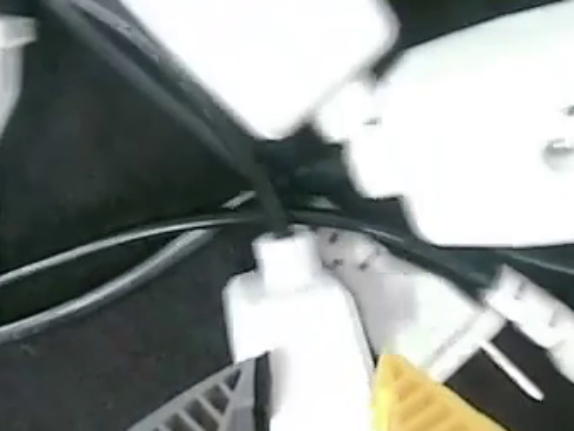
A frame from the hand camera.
What is the depth value of pixel [317, 166]?
1. 26.0 cm 2. 7.4 cm 3. 13.9 cm
3
What depth would a depth sensor at the camera report for pixel [79, 4]?
1. 13.1 cm 2. 25.7 cm
1
What is the distance between pixel [535, 184] and pixel [404, 387], measured point to point?
1. 3.7 cm 2. 0.8 cm 3. 1.4 cm 4. 2.3 cm
1
distance pixel [317, 166] and pixel [67, 142]
1. 4.5 cm 2. 11.9 cm 3. 7.3 cm
1
Is it more than 6 cm from the camera to pixel [464, 169]?
1. No 2. Yes
2
Pixel [91, 367] vs pixel [535, 184]: is the first one farther from the camera?
1. No 2. Yes
2
Distance, pixel [79, 4] to pixel [91, 367]?
1. 1.6 cm 2. 3.2 cm 3. 6.8 cm
3
